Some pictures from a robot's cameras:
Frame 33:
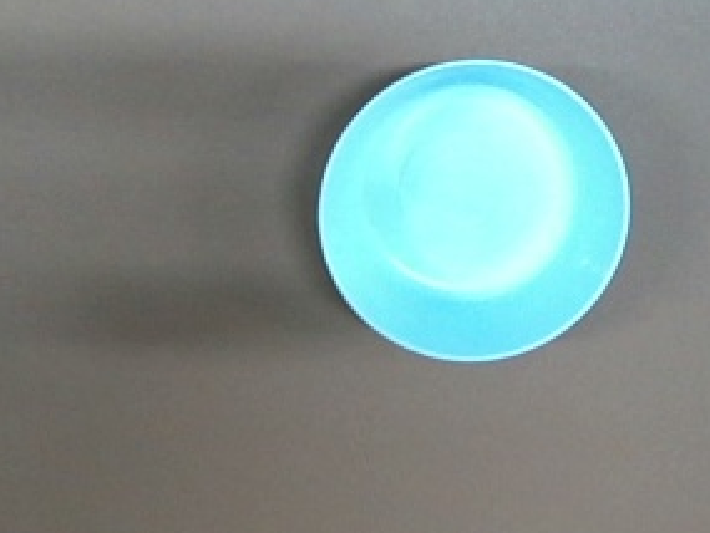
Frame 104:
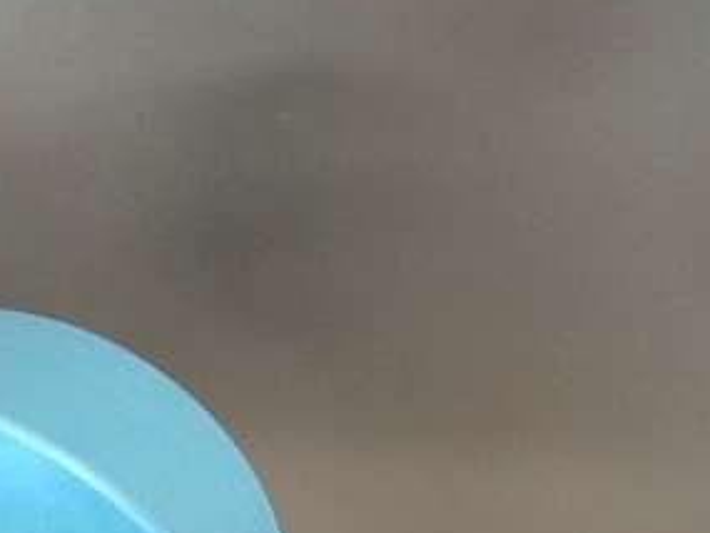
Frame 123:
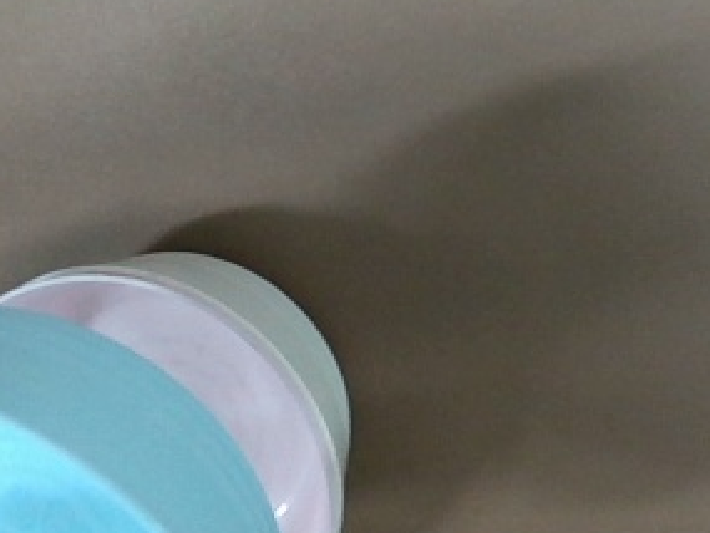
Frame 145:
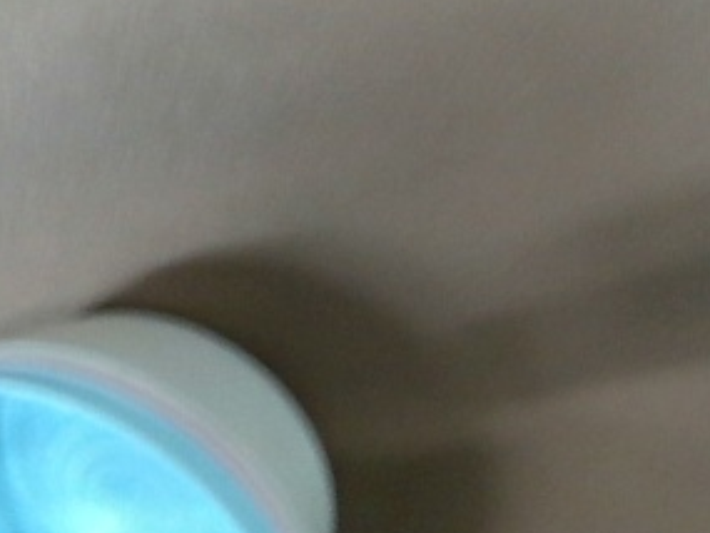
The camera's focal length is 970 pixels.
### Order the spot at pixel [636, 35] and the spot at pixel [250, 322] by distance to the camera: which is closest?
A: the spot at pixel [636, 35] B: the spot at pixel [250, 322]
A: the spot at pixel [636, 35]

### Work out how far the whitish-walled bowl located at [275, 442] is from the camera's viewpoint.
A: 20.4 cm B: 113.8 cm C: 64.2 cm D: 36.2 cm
A: 20.4 cm

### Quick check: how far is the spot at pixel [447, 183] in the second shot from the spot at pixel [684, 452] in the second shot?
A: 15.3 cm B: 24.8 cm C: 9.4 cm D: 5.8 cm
A: 15.3 cm

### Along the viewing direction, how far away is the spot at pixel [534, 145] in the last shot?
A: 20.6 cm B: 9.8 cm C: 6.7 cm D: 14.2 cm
A: 20.6 cm

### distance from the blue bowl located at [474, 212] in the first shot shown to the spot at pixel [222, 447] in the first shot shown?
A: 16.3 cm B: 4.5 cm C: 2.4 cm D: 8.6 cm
A: 16.3 cm

